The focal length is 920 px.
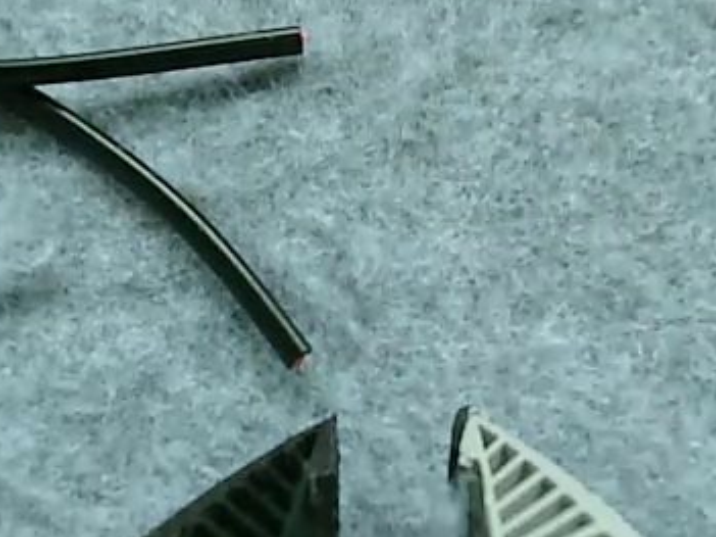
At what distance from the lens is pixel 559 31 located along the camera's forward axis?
0.14 meters

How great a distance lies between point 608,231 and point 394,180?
0.03 meters

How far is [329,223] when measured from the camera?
0.14 metres

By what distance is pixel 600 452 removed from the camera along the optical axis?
0.436 feet

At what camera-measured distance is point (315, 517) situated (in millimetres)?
117

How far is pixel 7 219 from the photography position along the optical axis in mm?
142

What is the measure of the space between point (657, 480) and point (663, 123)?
0.05 metres

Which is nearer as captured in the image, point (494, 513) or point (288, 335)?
point (494, 513)

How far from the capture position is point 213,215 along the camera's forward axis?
0.459 feet

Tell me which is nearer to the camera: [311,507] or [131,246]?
[311,507]

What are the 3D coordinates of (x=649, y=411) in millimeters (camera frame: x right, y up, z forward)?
(43, -21, 133)

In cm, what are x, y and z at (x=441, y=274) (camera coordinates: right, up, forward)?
(1.3, -0.1, 13.8)

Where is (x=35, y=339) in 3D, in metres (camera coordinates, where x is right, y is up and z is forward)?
(-0.048, -0.011, 0.140)

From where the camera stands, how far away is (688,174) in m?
0.14

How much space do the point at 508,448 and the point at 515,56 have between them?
60 millimetres

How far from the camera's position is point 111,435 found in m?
0.14

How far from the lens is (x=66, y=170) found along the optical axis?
14.3 centimetres

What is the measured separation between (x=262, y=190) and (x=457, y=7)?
0.04 metres

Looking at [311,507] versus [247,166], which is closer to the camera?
[311,507]

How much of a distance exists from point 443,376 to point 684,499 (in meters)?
0.04
